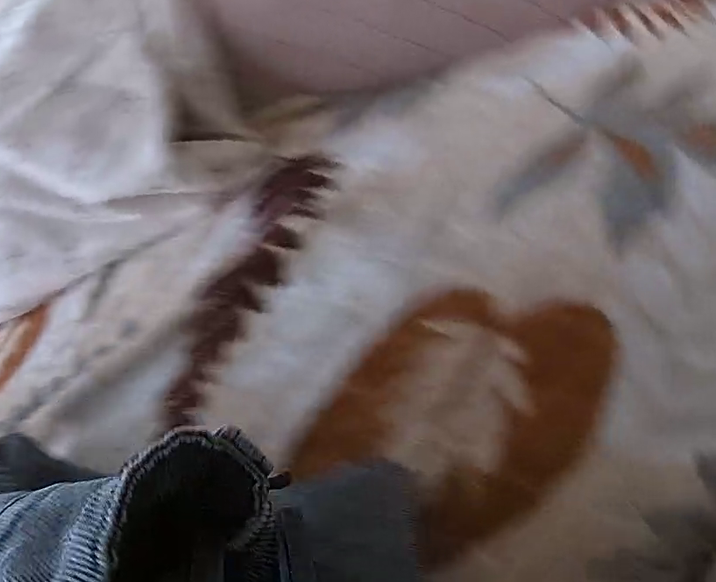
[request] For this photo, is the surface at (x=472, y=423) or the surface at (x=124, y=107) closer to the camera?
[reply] the surface at (x=472, y=423)
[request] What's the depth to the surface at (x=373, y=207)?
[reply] 271 mm
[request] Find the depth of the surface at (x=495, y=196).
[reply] 245 mm
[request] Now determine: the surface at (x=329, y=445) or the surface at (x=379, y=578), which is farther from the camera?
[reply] the surface at (x=329, y=445)
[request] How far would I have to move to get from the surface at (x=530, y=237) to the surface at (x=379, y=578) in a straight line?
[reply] 154 mm
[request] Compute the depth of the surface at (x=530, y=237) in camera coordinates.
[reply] 222 mm
